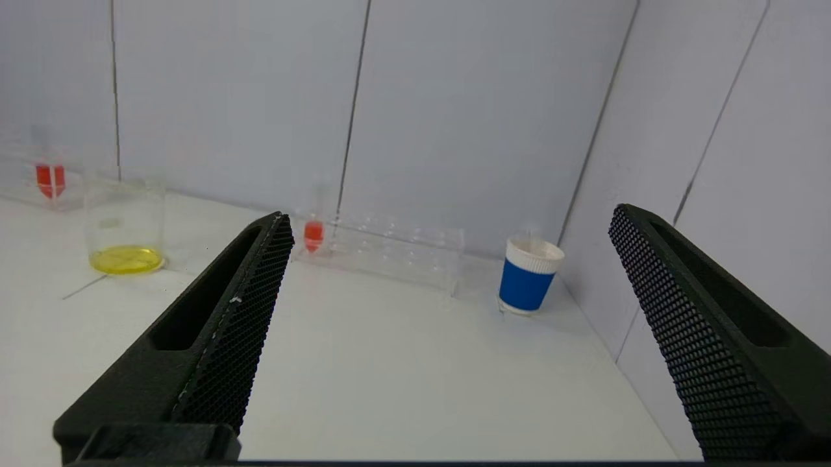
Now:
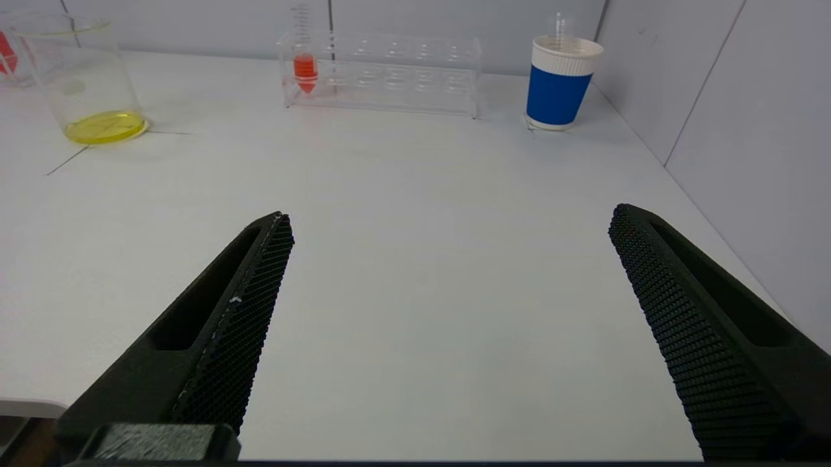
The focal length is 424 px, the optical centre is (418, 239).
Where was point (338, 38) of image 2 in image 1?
[345, 213]
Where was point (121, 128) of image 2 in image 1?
[140, 262]
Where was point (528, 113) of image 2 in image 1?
[501, 296]
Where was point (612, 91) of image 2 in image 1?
[574, 286]
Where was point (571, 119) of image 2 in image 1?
[537, 307]
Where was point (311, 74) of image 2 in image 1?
[318, 238]
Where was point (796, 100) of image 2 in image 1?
hidden
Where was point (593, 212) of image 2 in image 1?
[552, 397]
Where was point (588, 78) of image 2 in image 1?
[551, 276]
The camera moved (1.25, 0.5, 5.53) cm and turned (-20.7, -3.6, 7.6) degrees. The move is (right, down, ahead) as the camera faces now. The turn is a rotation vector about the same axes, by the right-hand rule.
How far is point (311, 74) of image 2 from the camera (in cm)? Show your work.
Same point in image 1: (318, 238)
Lens distortion: small
Without the rotation = (318, 238) rotated by (20.7, 3.6, -7.6) degrees = (331, 92)
Parallax in x = 331 - 311 = 20 px
Pixels from centre = 331 - 418 = -87 px
Depth = (focal length * move right - pixels from centre * move ahead) / parallax = (424 * 1.25 - (-87) * 5.53) / 20 = (530 - (-481.11)) / 20 = 1011.11 / 20 = 50.6 cm
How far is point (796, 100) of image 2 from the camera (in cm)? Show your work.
Same point in image 1: hidden, so can't triangulate
Estimated depth ~ 29.6 cm
